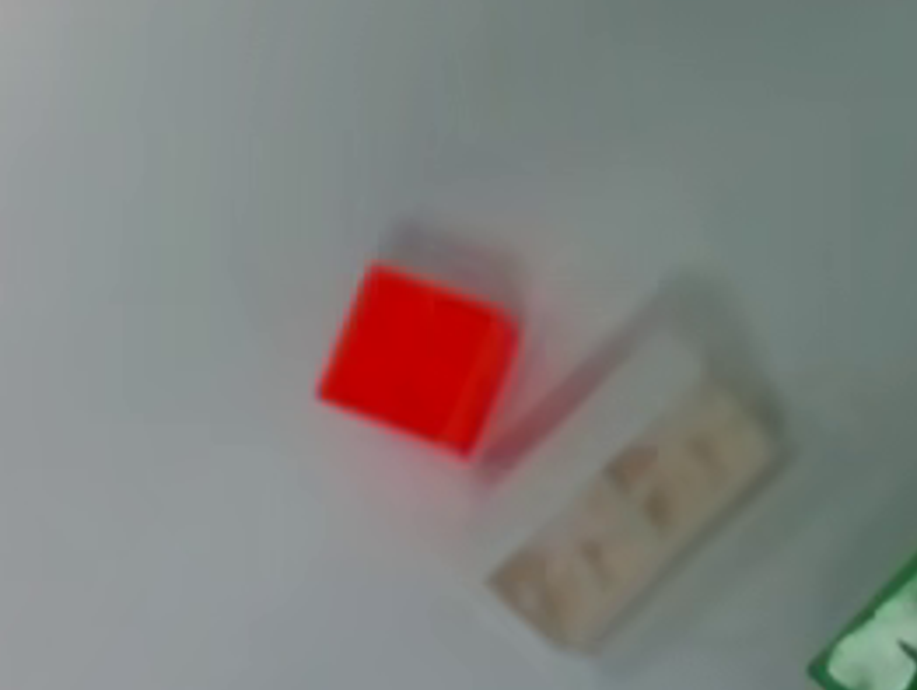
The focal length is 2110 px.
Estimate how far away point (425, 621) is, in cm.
22.3
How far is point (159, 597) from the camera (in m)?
0.228
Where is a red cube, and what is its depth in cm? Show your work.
Location: (421, 362)
Endpoints: (343, 326), (499, 388)
Size in pixels = √((499 − 343)² + (388 − 326)²) = 168 px
True size ≈ 1.8 cm
Distance = focal length × true size / size in pixels = 2110 × 1.8 / 168 = 22.6 cm
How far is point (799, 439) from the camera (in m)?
0.220
